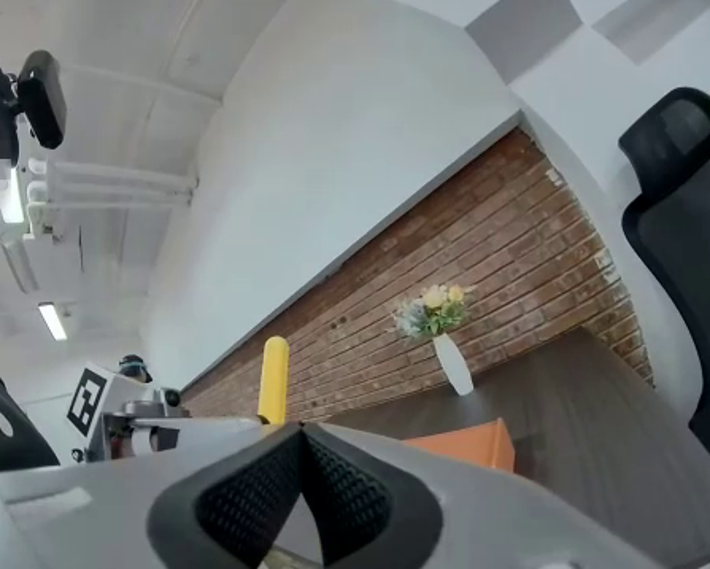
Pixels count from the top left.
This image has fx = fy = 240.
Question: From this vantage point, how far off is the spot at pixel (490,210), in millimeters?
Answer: The depth is 818 mm.

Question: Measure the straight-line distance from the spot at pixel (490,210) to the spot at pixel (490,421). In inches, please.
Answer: Around 26.4 in.

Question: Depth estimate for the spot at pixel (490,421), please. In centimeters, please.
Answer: 50.7 cm or so.

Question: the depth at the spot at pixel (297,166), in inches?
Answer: Somewhere near 42.6 in.

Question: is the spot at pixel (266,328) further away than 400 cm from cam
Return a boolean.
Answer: false

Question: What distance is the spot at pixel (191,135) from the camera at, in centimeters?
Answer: Estimated at 152.0 cm.

